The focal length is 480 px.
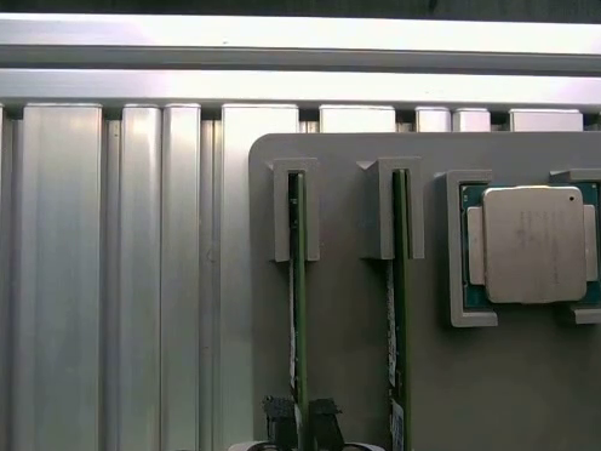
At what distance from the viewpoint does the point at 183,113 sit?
0.637ft

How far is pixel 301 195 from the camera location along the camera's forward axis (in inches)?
6.45

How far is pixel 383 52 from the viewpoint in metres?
0.202

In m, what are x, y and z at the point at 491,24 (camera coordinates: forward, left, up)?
(0.206, -0.081, 0.085)

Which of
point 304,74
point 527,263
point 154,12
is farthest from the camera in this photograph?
point 154,12

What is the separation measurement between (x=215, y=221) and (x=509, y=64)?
14.1cm

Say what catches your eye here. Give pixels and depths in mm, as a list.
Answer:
- ram (298, 292): 163 mm
- chip (534, 244): 178 mm

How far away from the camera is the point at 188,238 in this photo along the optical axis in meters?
0.192

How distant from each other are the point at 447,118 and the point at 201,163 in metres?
0.104

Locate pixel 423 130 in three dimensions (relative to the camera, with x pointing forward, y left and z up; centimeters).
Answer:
(20.0, -5.1, 3.9)

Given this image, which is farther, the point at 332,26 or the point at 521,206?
the point at 332,26

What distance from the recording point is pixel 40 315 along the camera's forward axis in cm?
18.5

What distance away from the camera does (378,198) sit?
0.170 m

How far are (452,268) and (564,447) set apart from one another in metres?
0.087

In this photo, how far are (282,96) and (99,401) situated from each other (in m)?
0.144

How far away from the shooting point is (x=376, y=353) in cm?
18.4

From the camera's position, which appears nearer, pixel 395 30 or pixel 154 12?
pixel 395 30

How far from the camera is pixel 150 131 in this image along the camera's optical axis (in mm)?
193
